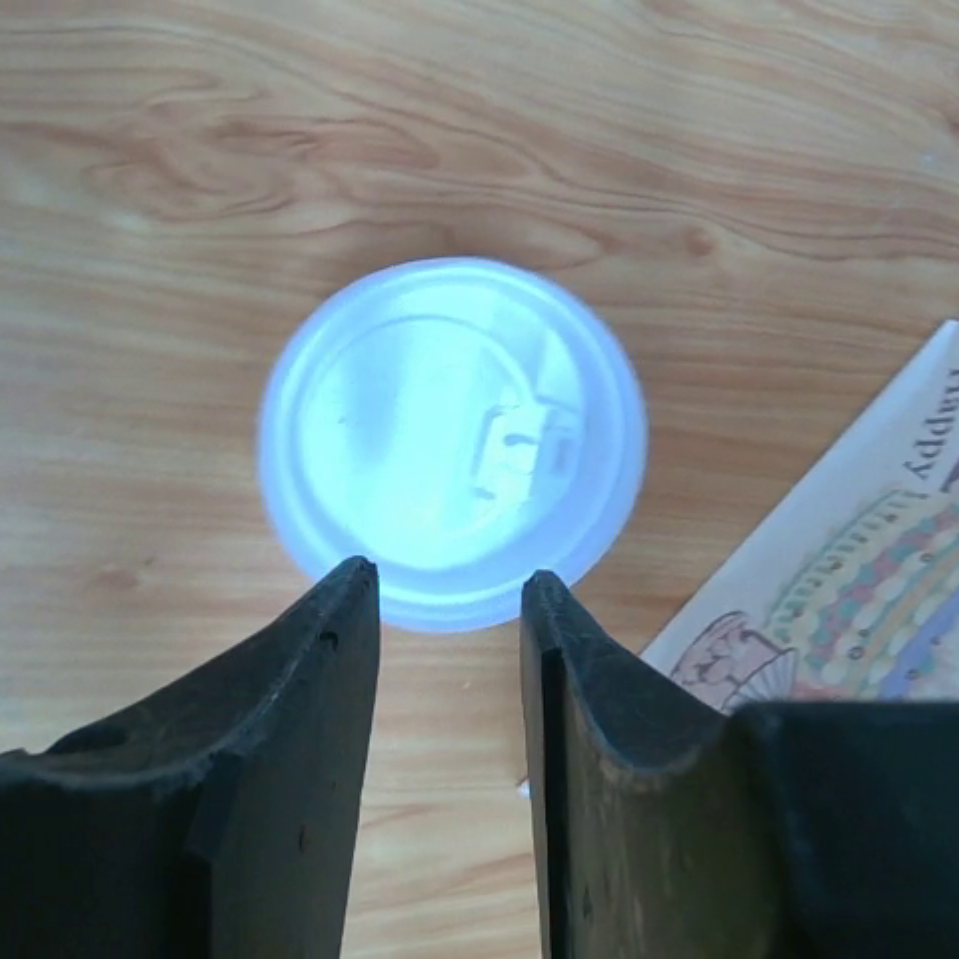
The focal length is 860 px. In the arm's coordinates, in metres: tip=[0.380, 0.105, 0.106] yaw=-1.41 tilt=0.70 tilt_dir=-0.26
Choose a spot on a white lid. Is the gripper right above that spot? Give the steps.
White lid: pixel (450, 410)
Spot straight below the gripper: (368, 481)
Gap right in the image ≈ 0.022 m
Gap up in the image ≈ 0.017 m
Image right, in the arm's axes = (cos(yaw), sin(yaw)) = (cos(-1.41), sin(-1.41)) = (0.160, -0.987)
Image up, in the arm's axes = (-sin(yaw), cos(yaw)) = (0.987, 0.160)
Move = gap right × image right + gap up × image up = 0.022 × (0.160, -0.987) + 0.017 × (0.987, 0.160) = (0.020, -0.019) m
Target = tip + move = (0.380, 0.105) + (0.020, -0.019) = (0.400, 0.086) m
Length of the move = √(0.020² + (-0.019)²) = 0.028 m
Lined up (within 0.02 m)? 0.028 ≥ 0.02, so no
